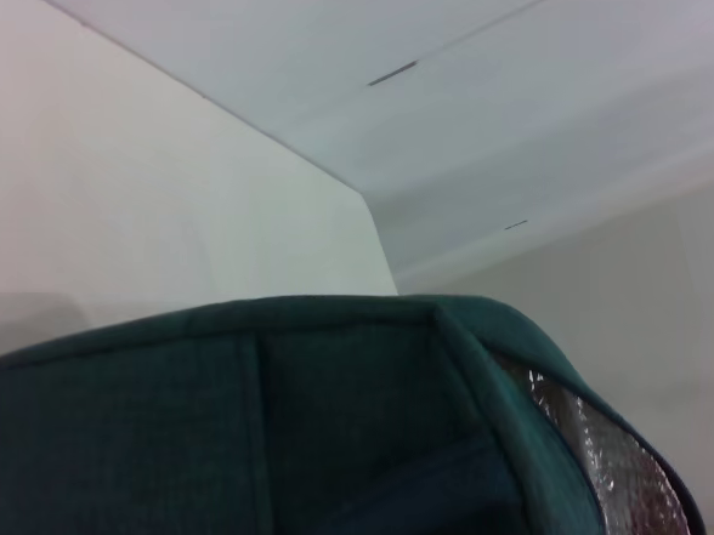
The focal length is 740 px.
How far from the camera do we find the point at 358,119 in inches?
25.48

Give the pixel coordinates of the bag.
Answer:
(281, 443)

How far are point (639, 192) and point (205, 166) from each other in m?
0.949

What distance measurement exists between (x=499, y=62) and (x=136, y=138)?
13.09 inches

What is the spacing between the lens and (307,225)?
64.0cm

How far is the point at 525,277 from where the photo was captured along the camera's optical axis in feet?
4.753

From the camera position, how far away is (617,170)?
1067 mm

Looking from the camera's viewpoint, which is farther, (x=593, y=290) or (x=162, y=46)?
(x=593, y=290)

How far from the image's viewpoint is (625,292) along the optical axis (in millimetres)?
1397

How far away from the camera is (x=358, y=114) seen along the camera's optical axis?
0.639m

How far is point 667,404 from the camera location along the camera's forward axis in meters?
1.374

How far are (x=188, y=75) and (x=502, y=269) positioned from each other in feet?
3.434

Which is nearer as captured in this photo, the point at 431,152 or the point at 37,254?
the point at 37,254

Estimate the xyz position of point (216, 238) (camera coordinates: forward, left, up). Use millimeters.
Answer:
(465, 88, 18)

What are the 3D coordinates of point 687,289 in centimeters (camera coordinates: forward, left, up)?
(136.8, -60.7, -4.0)

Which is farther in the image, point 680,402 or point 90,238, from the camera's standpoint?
point 680,402

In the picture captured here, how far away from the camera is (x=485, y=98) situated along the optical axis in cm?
68.8

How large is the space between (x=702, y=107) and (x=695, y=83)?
0.107 m
